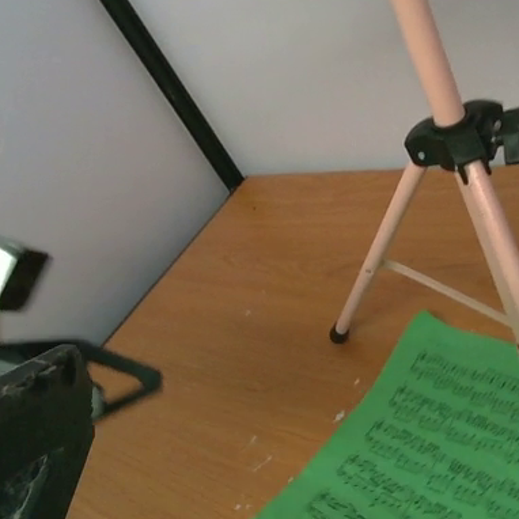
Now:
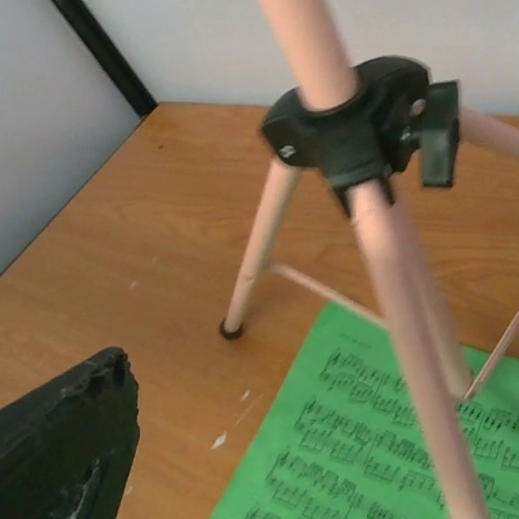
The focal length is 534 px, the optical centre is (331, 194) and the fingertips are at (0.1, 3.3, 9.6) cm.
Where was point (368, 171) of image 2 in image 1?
[477, 154]
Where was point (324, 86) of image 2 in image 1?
[449, 110]
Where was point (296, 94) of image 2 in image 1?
[431, 119]
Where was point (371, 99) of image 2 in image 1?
[474, 118]
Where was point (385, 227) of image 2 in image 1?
[488, 191]
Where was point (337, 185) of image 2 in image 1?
[460, 162]
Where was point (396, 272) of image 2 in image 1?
[496, 220]
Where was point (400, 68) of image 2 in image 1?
[485, 104]
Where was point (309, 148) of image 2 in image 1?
[436, 151]
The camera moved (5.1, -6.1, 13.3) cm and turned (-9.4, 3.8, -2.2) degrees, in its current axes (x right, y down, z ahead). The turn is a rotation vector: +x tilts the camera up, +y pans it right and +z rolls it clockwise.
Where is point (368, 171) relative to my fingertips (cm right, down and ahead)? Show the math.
Same point in image 1: (477, 154)
Lens distortion: small
With the camera's turn undone = (477, 154) rotated by (9.4, -3.8, 2.2) degrees = (446, 70)
Shift in y = 70 - 171 = -101 px
Pixels from centre = 70 - 194 = -124 px
Depth = (focal length * move down - pixels from centre * move ahead) / shift = (534 * (-6.1) - (-124) * 13.3) / (-101) = (-3257.4 - (-1649.2)) / (-101) = -1608.2 / (-101) = 15.9 cm
Right of the camera = (x - centre x) * depth / focal length = (368 - 331) * 15.9 / 534 = 1.1 cm
Down from the camera = (y - centre y) * depth / focal length = (171 - 194) * 15.9 / 534 = -0.7 cm
From the fingertips = (right, down, depth) - fingertips = (1.1, -0.7, 15.9) - (0.1, 3.3, 9.6) = (1.0, -4.0, 6.3) cm
Between the fingers? no
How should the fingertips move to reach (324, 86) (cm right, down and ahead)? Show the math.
Same point in image 1: (449, 110)
Lens distortion: small
With the camera's turn undone = (449, 110) rotated by (9.4, -3.8, 2.2) degrees = (421, 23)
Shift in x = 421 - 324 = 97 px
Pixels from centre = 421 - 331 = 90 px
Depth = (focal length * move right - pixels from centre * move ahead) / shift = (534 * 5.1 - 90 * 13.3) / 97 = (2723.4 - 1197) / 97 = 1526.4 / 97 = 15.7 cm
Right of the camera = (x - centre x) * depth / focal length = (324 - 331) * 15.7 / 534 = -0.2 cm
Down from the camera = (y - centre y) * depth / focal length = (86 - 194) * 15.7 / 534 = -3.2 cm
From the fingertips = (right, down, depth) - fingertips = (-0.2, -3.2, 15.7) - (0.1, 3.3, 9.6) = (-0.3, -6.5, 6.1) cm
Between the fingers? no
